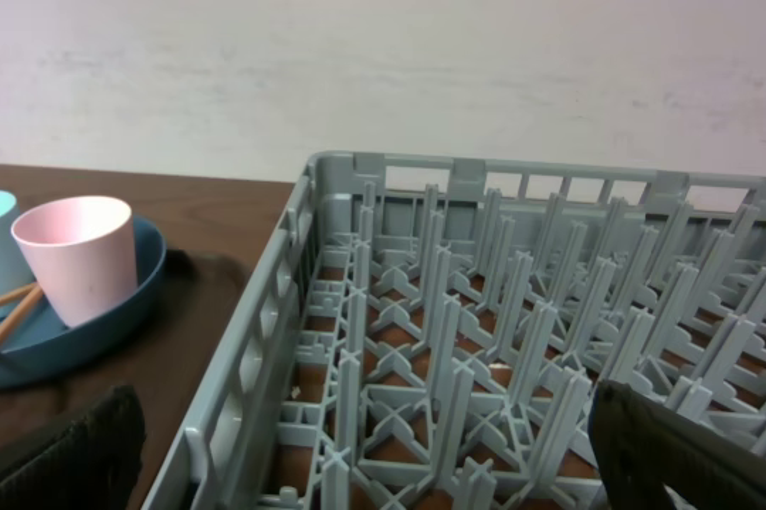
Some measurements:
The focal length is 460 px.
Operator: Dragging the pink cup to the right in the image: toward the centre or away from the centre? Format: JSON
Robot: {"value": "toward the centre"}
Operator: If the gripper moved right, as seen from its wrist camera, would that carry it toward the pink cup? Format: JSON
Robot: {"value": "no"}
